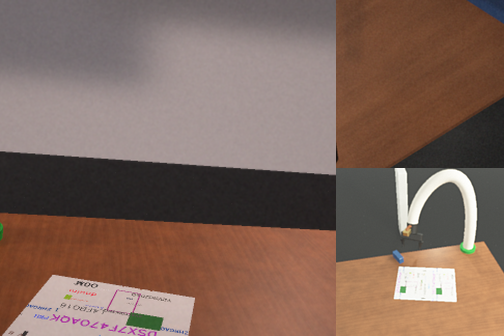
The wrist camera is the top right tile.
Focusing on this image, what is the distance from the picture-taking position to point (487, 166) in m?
0.99

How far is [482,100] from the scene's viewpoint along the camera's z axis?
0.15 metres

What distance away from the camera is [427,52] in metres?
0.15

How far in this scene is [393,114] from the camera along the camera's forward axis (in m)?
0.15

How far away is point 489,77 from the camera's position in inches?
5.75

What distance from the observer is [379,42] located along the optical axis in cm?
15.4

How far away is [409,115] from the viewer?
151 millimetres

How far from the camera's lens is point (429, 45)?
151mm

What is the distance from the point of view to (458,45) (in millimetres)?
149
